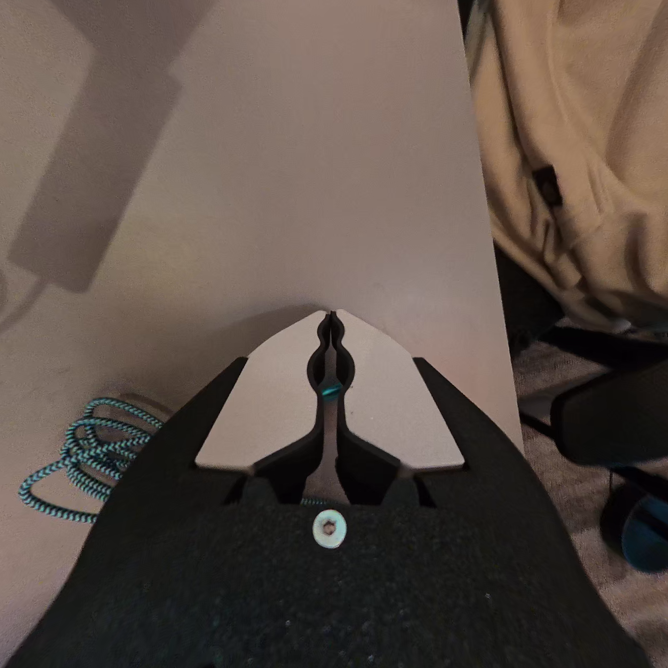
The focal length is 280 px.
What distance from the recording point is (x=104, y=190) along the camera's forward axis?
13.4 centimetres

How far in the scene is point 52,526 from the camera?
151 mm

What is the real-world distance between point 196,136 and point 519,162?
0.888 ft

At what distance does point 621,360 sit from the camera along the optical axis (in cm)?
32.5

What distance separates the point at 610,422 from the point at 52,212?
1.303ft

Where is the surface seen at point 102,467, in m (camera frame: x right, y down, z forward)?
(-0.118, 0.068, 0.143)

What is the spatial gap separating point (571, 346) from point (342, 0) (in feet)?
1.512

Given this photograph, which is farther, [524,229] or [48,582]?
[524,229]

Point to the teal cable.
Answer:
(83, 455)

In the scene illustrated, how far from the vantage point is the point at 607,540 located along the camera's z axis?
110.9 cm

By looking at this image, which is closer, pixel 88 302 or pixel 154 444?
pixel 154 444

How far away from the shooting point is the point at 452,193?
0.154 m

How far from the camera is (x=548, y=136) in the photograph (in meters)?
0.226

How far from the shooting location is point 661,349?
0.243 metres

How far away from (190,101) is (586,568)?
1.829 m

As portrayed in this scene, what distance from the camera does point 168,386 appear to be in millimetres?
149

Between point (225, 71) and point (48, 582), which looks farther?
point (48, 582)

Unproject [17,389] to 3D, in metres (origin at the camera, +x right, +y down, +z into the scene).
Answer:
(-0.159, 0.028, 0.140)
